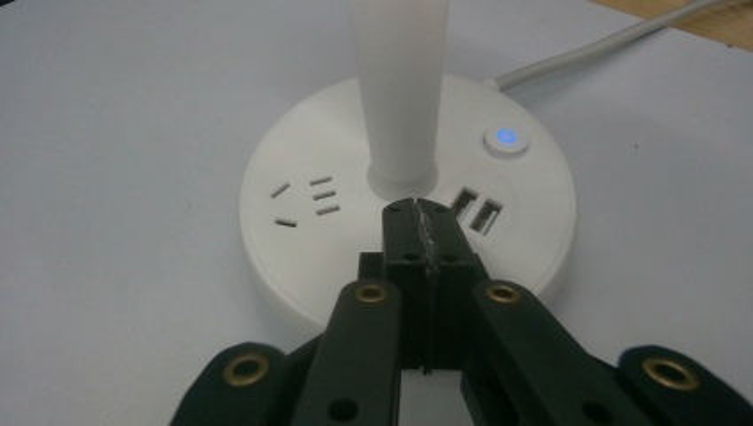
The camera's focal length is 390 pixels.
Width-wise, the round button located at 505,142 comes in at 14 mm.
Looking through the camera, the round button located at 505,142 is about 136 mm away.
